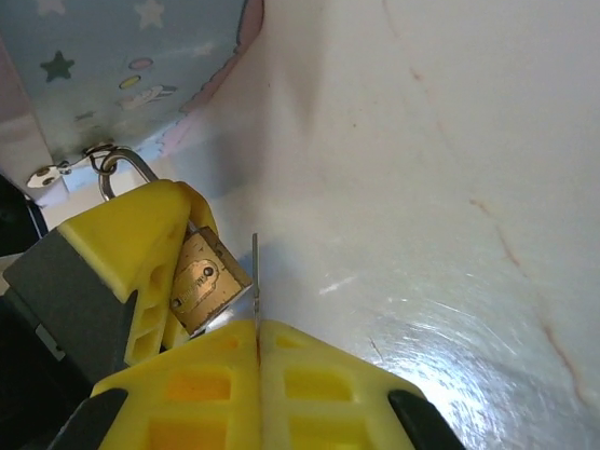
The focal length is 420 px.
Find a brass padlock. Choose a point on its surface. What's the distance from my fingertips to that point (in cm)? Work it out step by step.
Where the fingertips would meet: pixel (258, 343), depth ≈ 9.4 cm
Brass padlock: pixel (209, 280), depth ≈ 14.1 cm
Forward = object depth - fingertip depth = 14.1 - 9.4 = 4.7 cm
Right of the fingertips ≈ -1.5 cm
Down from the fingertips ≈ -0.4 cm
Total distance = √(forward² + right² + down²) = √(4.7² + (-1.5)² + (-0.4)²) = 4.9 cm
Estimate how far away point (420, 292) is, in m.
0.096
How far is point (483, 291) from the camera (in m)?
0.079
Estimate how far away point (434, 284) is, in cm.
9.0
